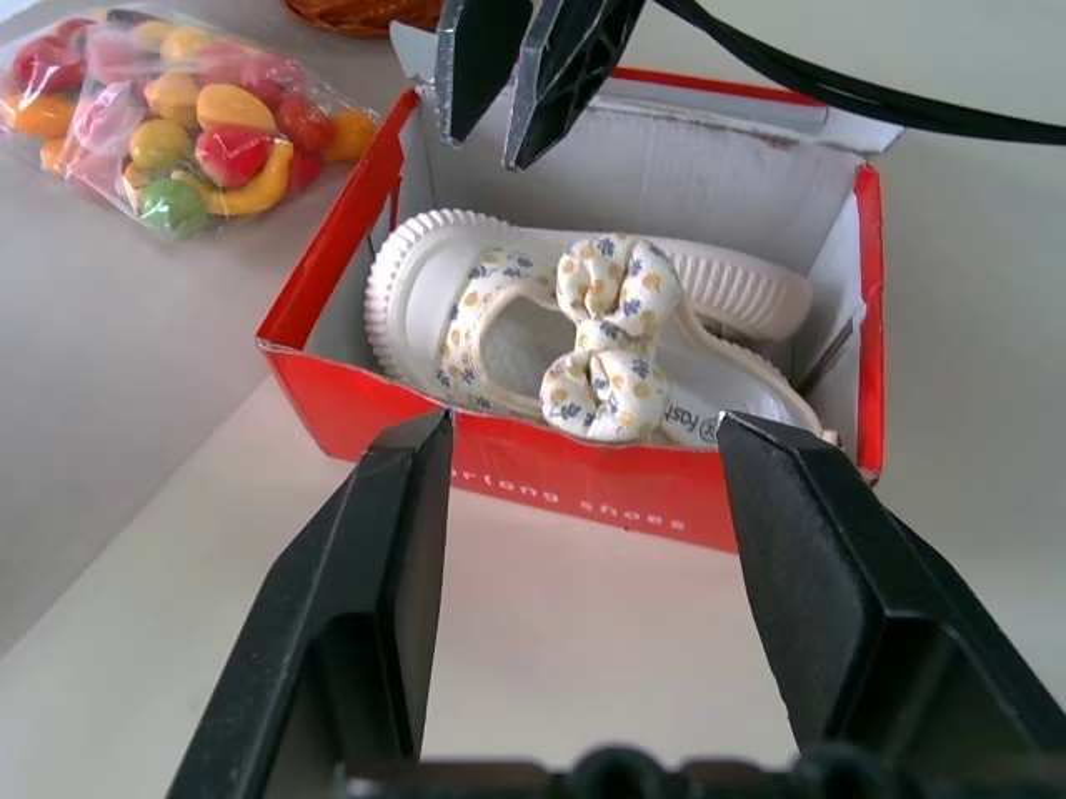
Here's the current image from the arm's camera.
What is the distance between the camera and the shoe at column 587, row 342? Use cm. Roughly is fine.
Depth: 19 centimetres.
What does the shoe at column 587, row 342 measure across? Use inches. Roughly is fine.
About 2 inches, judging by the image.
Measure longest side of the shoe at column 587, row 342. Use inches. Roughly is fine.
It measures roughly 5 inches.
